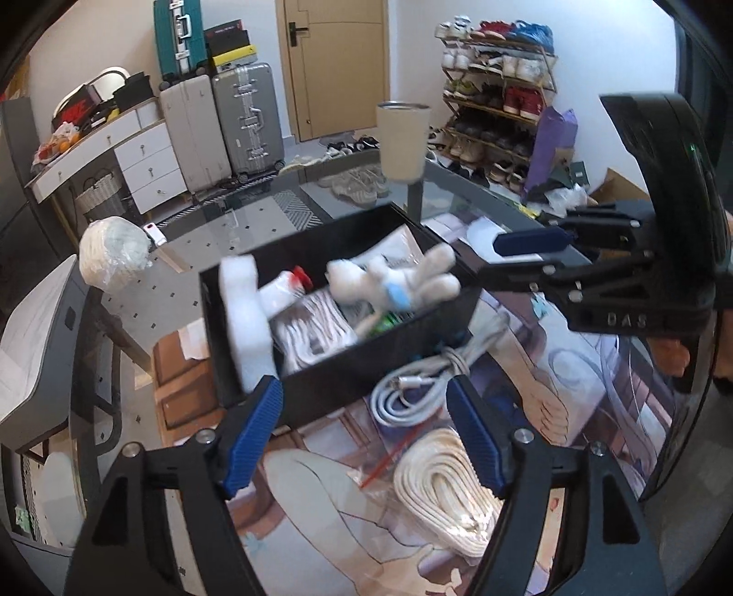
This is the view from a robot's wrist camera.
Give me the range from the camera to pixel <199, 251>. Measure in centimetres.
Approximately 34.4 centimetres.
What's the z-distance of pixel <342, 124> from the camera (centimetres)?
That's 203.5 centimetres.
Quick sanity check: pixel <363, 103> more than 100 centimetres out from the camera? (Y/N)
Y
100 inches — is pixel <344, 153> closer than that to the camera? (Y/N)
Y
